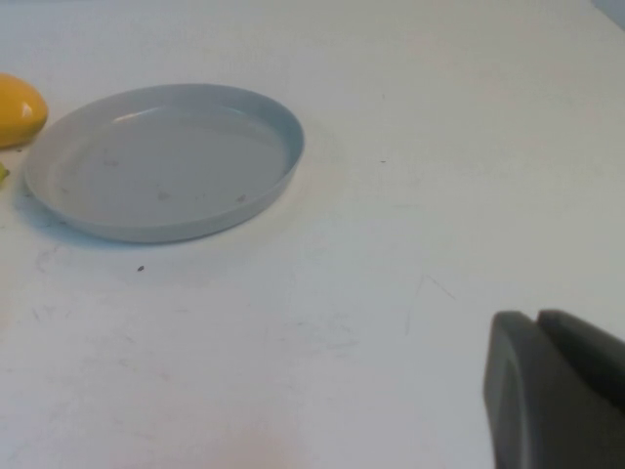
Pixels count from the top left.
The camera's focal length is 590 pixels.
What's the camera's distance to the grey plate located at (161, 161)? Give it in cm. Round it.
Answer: 43
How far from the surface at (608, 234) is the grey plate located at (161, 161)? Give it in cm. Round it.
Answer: 31
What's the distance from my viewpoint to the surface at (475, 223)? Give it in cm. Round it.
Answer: 38
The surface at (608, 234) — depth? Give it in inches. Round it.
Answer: 15
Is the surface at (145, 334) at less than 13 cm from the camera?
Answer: No.
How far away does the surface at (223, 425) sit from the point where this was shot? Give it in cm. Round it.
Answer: 26
